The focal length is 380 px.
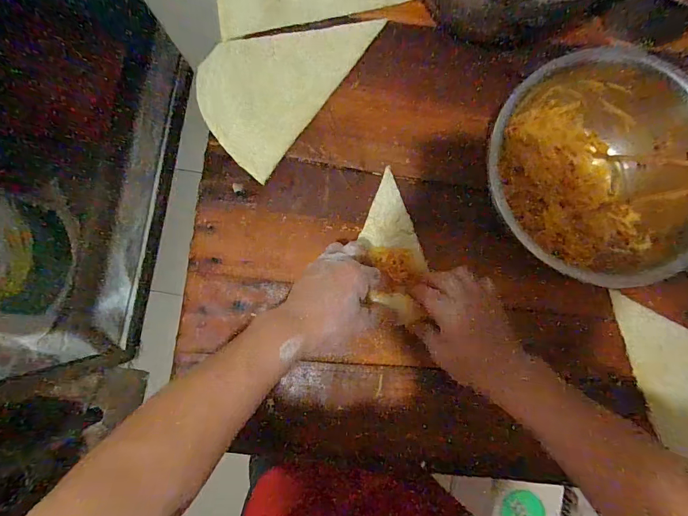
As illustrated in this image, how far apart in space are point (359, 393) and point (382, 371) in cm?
3.7

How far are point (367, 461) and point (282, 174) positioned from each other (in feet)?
1.145

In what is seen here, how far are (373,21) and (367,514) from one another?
574 mm

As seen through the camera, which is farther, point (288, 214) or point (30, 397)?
point (288, 214)

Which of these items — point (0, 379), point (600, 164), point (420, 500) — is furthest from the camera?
point (600, 164)

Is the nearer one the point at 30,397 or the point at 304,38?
the point at 30,397

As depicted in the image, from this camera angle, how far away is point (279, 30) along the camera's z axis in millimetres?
478

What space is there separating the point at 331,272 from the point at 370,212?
0.429 feet

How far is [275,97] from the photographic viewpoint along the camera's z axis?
0.474m

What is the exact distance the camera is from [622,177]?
46.3cm

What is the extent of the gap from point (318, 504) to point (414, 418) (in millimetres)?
138

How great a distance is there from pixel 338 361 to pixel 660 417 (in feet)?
1.262

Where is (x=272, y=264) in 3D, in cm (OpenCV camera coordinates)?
(-8.6, 0.7, 46.4)

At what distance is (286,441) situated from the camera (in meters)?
0.433

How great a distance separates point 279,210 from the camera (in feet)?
1.542

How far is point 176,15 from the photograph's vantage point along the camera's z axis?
2.207 ft

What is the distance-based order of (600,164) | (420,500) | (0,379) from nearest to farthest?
(0,379) → (420,500) → (600,164)

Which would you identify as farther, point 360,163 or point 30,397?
point 360,163

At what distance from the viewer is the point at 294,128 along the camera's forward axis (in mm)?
474

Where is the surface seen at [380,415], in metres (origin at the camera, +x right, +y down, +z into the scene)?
(0.042, 0.183, 0.444)

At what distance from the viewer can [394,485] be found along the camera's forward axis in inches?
16.34

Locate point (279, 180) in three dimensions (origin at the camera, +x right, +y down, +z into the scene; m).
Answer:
(-0.080, -0.095, 0.472)

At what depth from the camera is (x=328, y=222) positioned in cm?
47.0
